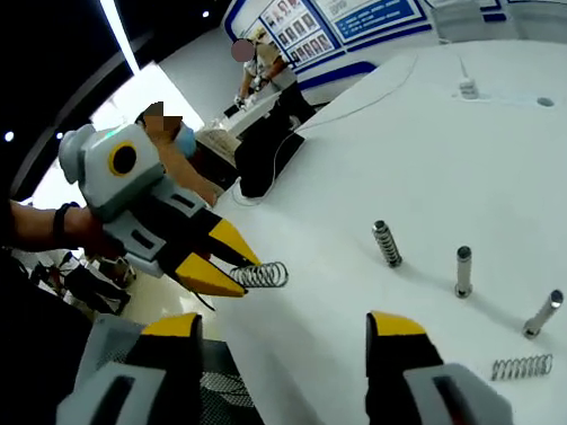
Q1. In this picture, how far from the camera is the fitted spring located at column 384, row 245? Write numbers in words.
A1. Twenty centimetres.

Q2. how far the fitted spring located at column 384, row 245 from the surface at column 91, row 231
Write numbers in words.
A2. Twenty-eight centimetres.

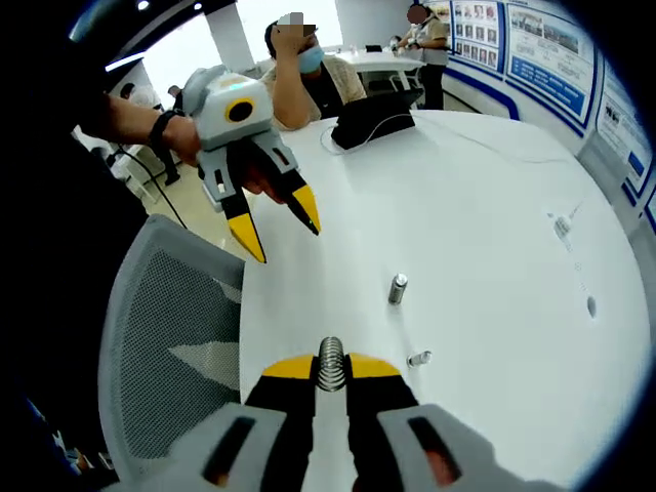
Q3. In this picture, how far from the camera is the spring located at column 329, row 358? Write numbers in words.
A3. Eleven centimetres.

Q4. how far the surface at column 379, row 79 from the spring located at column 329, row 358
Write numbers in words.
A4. Two hundred twenty-six centimetres.

